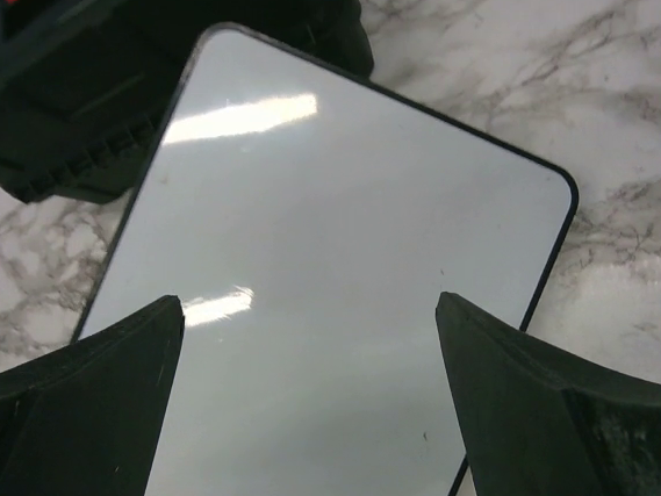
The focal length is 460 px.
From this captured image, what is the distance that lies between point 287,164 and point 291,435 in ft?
0.638

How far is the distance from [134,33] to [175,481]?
326 millimetres

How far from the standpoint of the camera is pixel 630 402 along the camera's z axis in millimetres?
62

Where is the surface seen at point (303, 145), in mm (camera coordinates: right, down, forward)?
(-19, -71, 318)

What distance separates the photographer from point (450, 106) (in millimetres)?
413

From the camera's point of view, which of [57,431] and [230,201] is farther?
[230,201]

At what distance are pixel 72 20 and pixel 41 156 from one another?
16.1 centimetres

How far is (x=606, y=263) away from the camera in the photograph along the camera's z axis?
34.4cm

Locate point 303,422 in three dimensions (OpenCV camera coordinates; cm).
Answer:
(-1.9, 12.6, 33.1)

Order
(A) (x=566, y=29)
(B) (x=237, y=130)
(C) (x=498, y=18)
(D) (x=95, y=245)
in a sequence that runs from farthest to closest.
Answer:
(D) (x=95, y=245), (C) (x=498, y=18), (A) (x=566, y=29), (B) (x=237, y=130)

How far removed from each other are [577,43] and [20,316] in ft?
2.400

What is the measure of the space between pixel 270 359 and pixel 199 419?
0.067 meters

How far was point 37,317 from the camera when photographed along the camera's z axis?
0.606 meters

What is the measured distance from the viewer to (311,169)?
0.319 metres

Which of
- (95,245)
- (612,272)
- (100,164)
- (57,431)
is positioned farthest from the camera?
(95,245)

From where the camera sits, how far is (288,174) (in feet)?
1.046

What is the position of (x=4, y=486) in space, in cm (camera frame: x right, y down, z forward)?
(-4.8, 3.5, 6.6)

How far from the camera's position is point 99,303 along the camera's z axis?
1.041 ft

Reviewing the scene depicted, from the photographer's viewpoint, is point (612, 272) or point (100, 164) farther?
point (100, 164)

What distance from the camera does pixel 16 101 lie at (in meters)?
0.367

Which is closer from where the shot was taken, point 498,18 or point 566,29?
point 566,29

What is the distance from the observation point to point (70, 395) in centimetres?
8.2

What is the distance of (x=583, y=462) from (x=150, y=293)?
301mm
